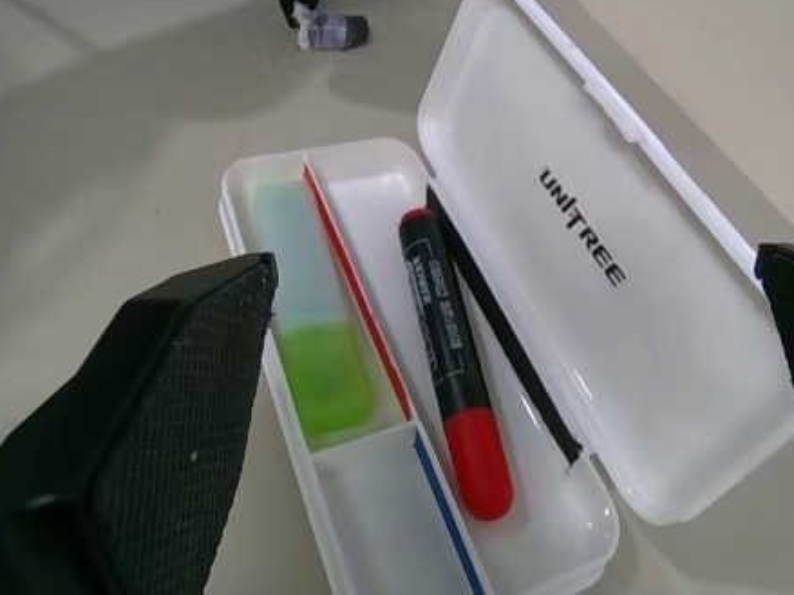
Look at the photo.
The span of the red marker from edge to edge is 1.7 centimetres.
